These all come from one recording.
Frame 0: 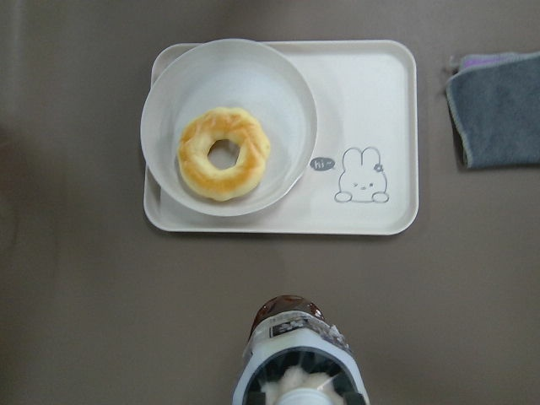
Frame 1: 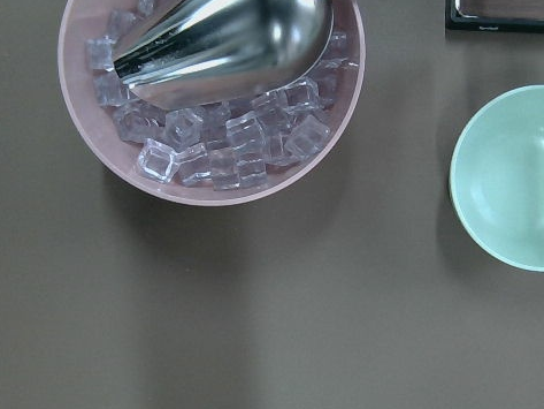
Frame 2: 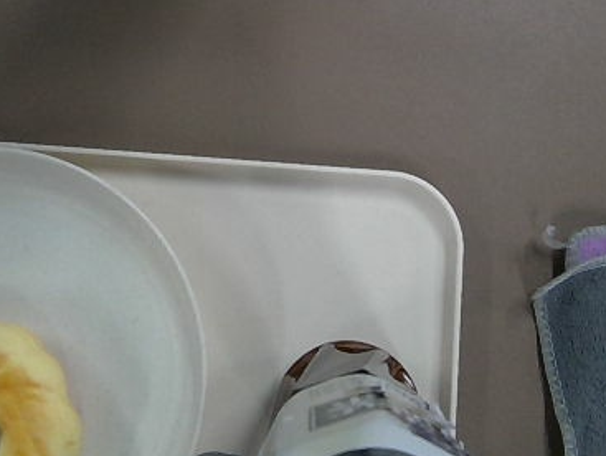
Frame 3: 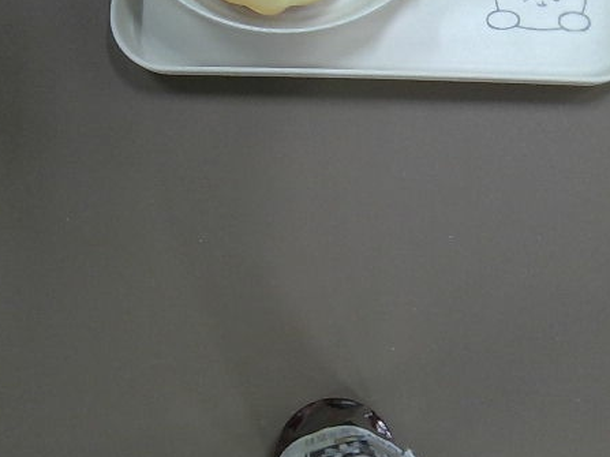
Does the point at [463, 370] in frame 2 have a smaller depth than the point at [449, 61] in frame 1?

Yep.

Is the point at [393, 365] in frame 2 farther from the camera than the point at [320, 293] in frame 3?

Nope.

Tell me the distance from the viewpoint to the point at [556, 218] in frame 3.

About 14.0 inches.

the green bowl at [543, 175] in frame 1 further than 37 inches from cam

Nope.

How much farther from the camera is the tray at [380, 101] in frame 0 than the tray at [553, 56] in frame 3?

3.2 inches.

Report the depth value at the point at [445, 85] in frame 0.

About 17.7 inches.

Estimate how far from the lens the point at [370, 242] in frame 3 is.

About 14.0 inches.

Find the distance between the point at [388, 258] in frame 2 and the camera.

About 14.2 inches.

